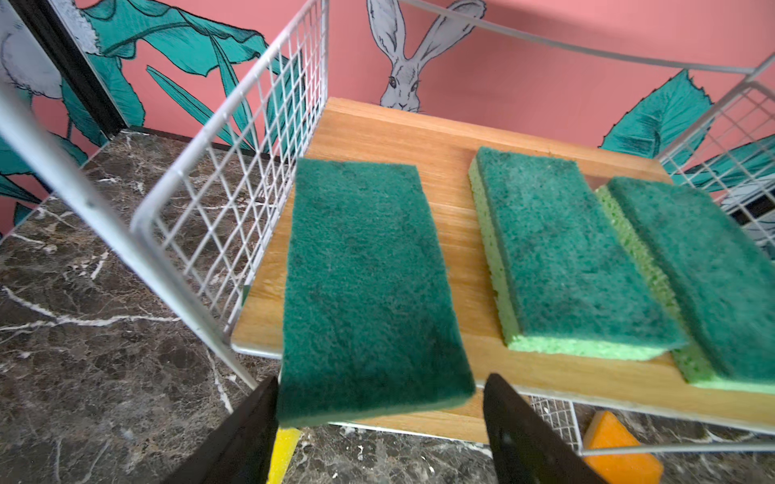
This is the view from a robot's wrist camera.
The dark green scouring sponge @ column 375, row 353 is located 0.012 m from the end effector's fingertips.
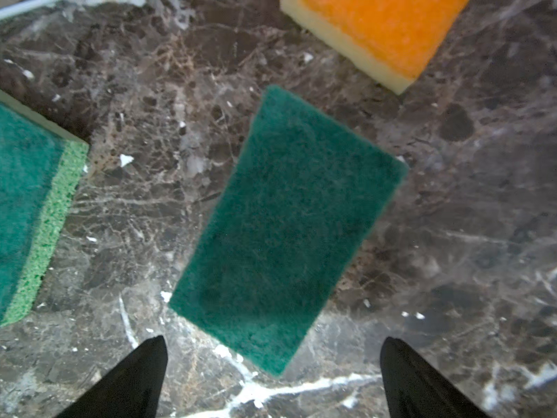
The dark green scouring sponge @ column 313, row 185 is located 0.068 m from the end effector's fingertips.
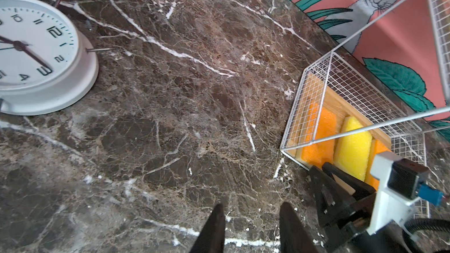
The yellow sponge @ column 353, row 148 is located 0.374 m from the end effector's fingertips.
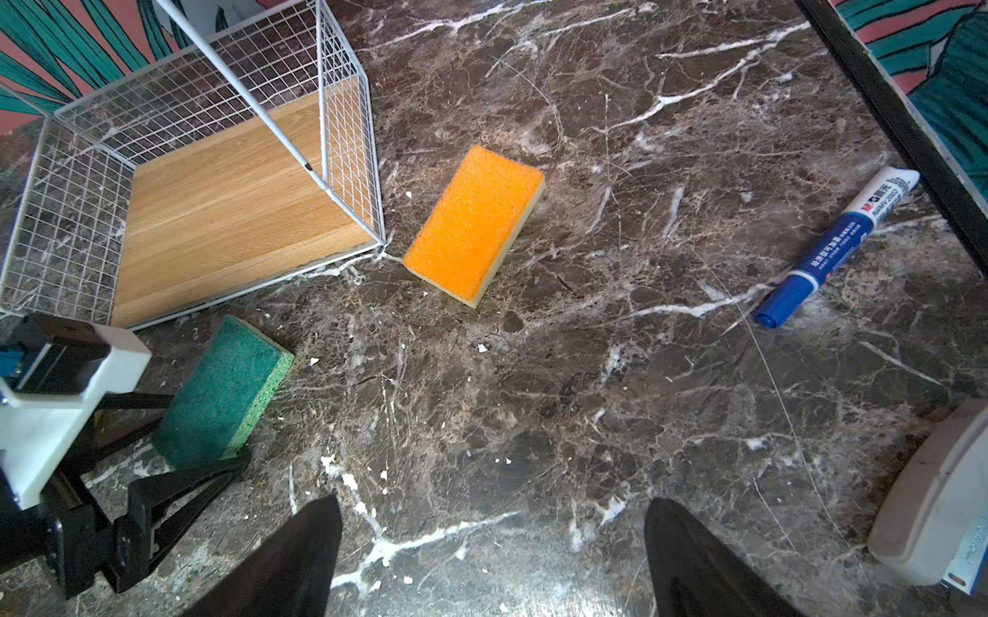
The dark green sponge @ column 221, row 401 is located 0.292 m from the end effector's fingertips.
